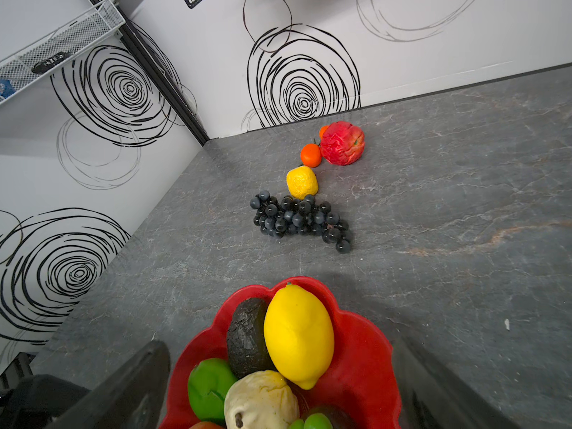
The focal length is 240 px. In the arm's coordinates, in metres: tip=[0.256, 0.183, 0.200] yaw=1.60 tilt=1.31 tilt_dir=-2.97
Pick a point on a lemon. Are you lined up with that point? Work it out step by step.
Lemon: pixel (298, 326)
Where the gripper would land if lowered straight down: (374, 420)
Gap right in the image ≈ -0.042 m
Gap up in the image ≈ 0.061 m
Image right, in the arm's axes = (cos(yaw), sin(yaw)) = (cos(1.60), sin(1.60)) = (-0.029, 1.000)
Image up, in the arm's axes = (-sin(yaw), cos(yaw)) = (-1.000, -0.029)
Move = gap right × image right + gap up × image up = -0.042 × (-0.029, 1.000) + 0.061 × (-1.000, -0.029) = (-0.060, -0.044) m
Goal = tip + move = (0.256, 0.183) + (-0.060, -0.044) = (0.196, 0.139) m
Distance to move = √((-0.060)² + (-0.044)²) = 0.074 m
Lined up (within 0.02 m)? 0.074 ≥ 0.02, so no
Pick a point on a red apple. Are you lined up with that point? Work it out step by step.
Red apple: pixel (343, 136)
Where the gripper would land if lowered straight down: (374, 420)
Gap right in the image ≈ 0.051 m (measured in the arm's xy plane; from this camera angle, the point appears left of the landing spot)
Gap up in the image ≈ 0.336 m
Image right, in the arm's axes = (cos(yaw), sin(yaw)) = (cos(1.60), sin(1.60)) = (-0.029, 1.000)
Image up, in the arm's axes = (-sin(yaw), cos(yaw)) = (-1.000, -0.029)
Move = gap right × image right + gap up × image up = 0.051 × (-0.029, 1.000) + 0.336 × (-1.000, -0.029) = (-0.337, 0.041) m
Goal = tip + move = (0.256, 0.183) + (-0.337, 0.041) = (-0.081, 0.224) m
Distance to move = √((-0.337)² + 0.041²) = 0.339 m
Lined up (within 0.02 m)? 0.339 ≥ 0.02, so no
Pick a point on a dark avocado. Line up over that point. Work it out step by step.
Dark avocado: pixel (248, 353)
Where the gripper would land if lowered straight down: (374, 420)
Gap right in the image ≈ -0.106 m
Gap up in the image ≈ 0.053 m
Image right, in the arm's axes = (cos(yaw), sin(yaw)) = (cos(1.60), sin(1.60)) = (-0.029, 1.000)
Image up, in the arm's axes = (-sin(yaw), cos(yaw)) = (-1.000, -0.029)
Move = gap right × image right + gap up × image up = -0.106 × (-0.029, 1.000) + 0.053 × (-1.000, -0.029) = (-0.050, -0.108) m
Goal = tip + move = (0.256, 0.183) + (-0.050, -0.108) = (0.206, 0.075) m
Distance to move = √((-0.050)² + (-0.108)²) = 0.119 m
Lined up before moving (within 0.02 m)? 0.119 ≥ 0.02, so no
